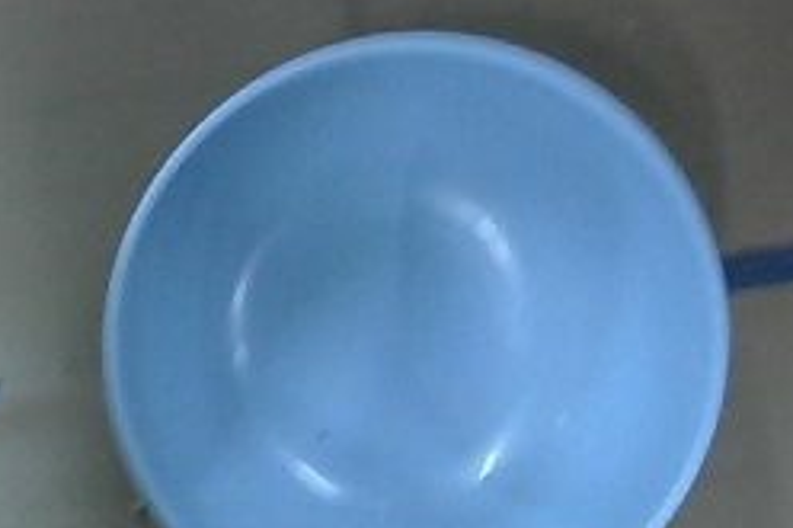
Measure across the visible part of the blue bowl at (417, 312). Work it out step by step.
True size ≈ 13.5 cm
Edges: (107, 340), (727, 340)
Apparent size = 727 − 107 = 620 px
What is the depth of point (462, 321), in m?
0.366
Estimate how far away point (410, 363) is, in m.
0.370
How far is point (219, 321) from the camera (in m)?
0.360
